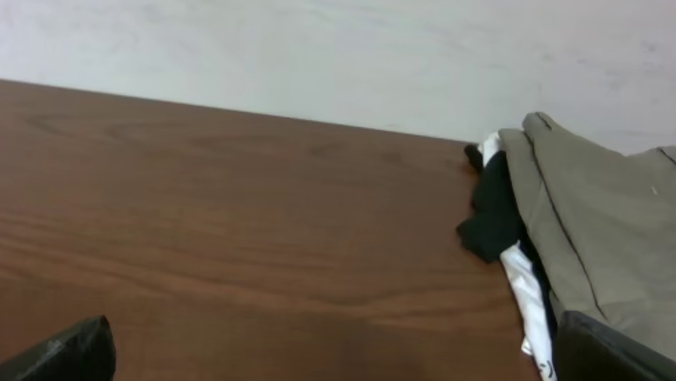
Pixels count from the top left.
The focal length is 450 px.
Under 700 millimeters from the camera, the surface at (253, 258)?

Yes.

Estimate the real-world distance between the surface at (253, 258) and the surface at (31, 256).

Looks like 163 millimeters.

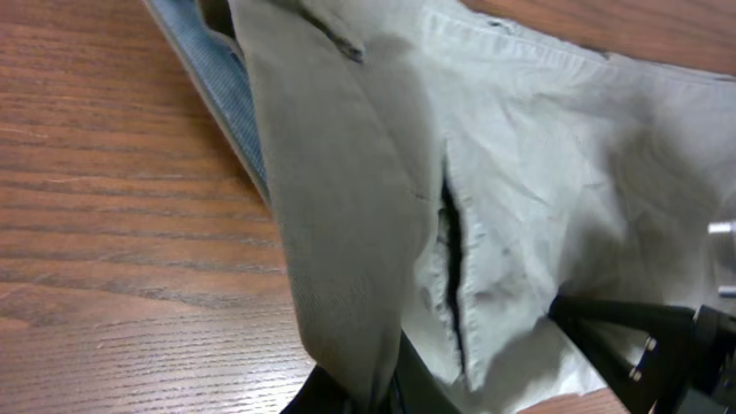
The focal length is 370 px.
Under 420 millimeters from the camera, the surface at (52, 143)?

Yes.

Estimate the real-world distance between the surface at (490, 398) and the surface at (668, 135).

Looks like 267 millimeters.

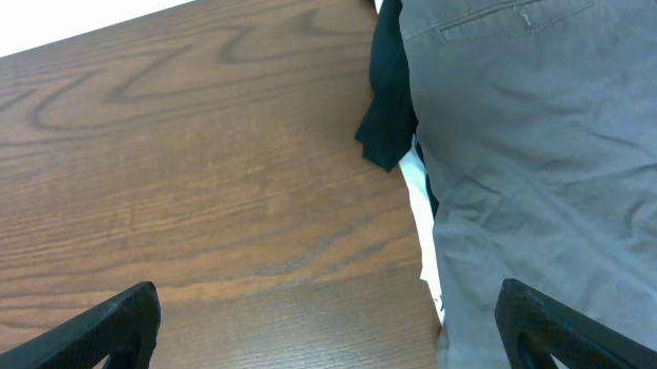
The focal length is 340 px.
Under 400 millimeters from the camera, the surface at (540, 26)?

Yes.

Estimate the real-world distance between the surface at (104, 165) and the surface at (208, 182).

Looks like 126 millimeters.

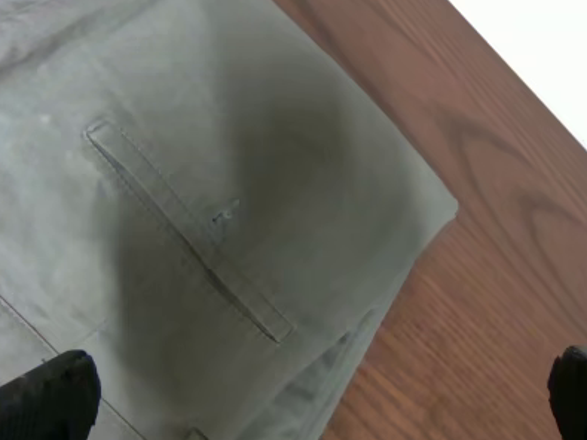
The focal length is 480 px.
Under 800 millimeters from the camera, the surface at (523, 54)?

Yes.

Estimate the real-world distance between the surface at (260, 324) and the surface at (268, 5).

Looks like 180 millimeters.

